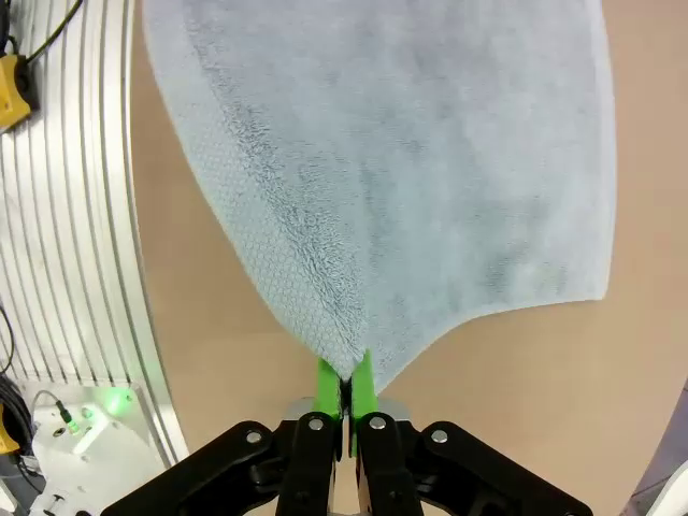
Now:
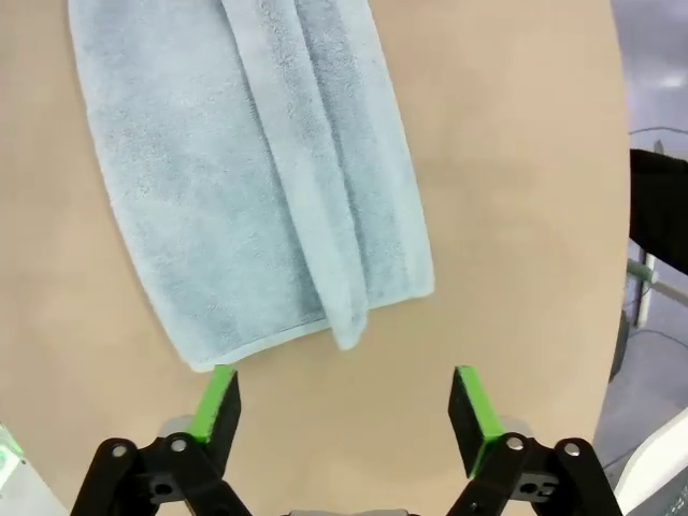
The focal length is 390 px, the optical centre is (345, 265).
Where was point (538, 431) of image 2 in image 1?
[633, 428]
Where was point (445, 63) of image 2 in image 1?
[647, 142]
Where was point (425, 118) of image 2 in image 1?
[632, 177]
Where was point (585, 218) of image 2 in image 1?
out of view
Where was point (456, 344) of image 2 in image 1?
[612, 343]
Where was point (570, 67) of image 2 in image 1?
out of view
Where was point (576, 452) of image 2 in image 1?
on the gripper
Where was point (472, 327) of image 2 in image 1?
[624, 331]
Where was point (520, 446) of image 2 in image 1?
on the gripper
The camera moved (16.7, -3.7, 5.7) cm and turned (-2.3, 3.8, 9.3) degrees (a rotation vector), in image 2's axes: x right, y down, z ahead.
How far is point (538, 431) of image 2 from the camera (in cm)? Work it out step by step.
In image 1: (633, 428)
Lens distortion: too large to triangulate
Estimated depth ≈ 33.0 cm
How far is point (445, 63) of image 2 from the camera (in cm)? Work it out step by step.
In image 1: (647, 142)
Lens distortion: too large to triangulate
Estimated depth ≈ 21.3 cm
